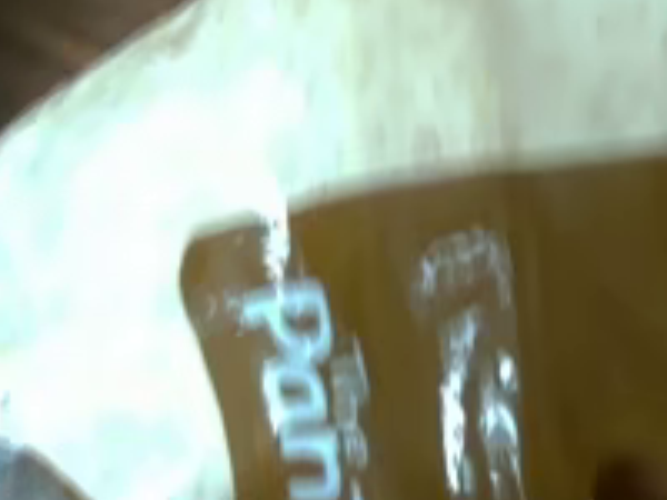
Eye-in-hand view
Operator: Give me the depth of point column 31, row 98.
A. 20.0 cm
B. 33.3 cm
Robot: A.
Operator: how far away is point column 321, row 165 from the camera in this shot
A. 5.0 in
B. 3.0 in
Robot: A.
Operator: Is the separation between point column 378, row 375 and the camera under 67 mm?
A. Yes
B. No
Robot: B.
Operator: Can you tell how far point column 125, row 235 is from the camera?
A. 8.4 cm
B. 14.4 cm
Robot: B.
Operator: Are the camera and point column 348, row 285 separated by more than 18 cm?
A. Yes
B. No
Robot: B.
